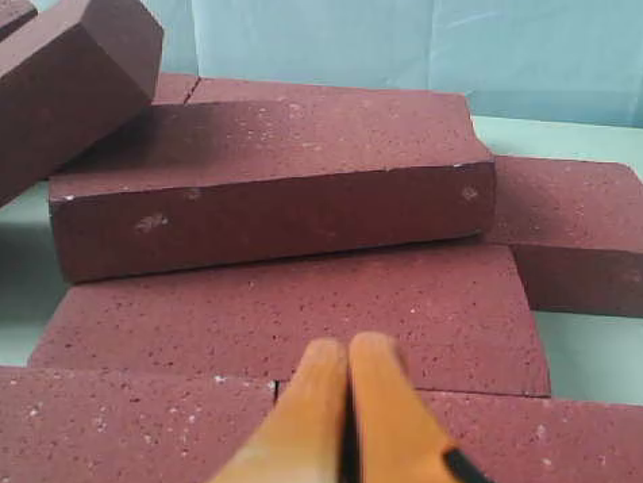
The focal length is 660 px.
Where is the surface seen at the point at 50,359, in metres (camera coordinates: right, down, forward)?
(-0.119, 0.052, 0.306)

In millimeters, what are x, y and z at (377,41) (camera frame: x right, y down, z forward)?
(57, -202, 665)

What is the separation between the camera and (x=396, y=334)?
327 mm

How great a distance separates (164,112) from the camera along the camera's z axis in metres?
0.412

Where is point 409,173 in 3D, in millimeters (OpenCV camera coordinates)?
(47, -36, 354)

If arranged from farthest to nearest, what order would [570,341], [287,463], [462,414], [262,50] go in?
[262,50] > [570,341] > [462,414] > [287,463]

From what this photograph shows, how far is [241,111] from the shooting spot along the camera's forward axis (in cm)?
41.8

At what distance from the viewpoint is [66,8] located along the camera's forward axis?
357 millimetres

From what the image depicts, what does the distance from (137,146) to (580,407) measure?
0.259 meters

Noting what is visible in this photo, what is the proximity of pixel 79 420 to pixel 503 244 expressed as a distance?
24.4 cm

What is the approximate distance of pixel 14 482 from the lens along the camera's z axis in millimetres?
252

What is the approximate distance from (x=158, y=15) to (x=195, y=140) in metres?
0.349

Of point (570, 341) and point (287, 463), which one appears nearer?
point (287, 463)

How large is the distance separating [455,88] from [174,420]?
0.508 meters

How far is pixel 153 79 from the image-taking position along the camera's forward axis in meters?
0.356

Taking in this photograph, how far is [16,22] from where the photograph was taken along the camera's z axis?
1.630 feet

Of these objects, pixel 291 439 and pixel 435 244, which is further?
pixel 435 244

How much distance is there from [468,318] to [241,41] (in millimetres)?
448

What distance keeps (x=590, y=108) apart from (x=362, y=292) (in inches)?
17.71

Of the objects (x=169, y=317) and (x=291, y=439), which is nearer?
(x=291, y=439)

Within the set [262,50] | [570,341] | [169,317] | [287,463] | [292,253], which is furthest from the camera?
[262,50]

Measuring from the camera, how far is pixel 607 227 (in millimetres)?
412

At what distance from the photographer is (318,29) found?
664 mm
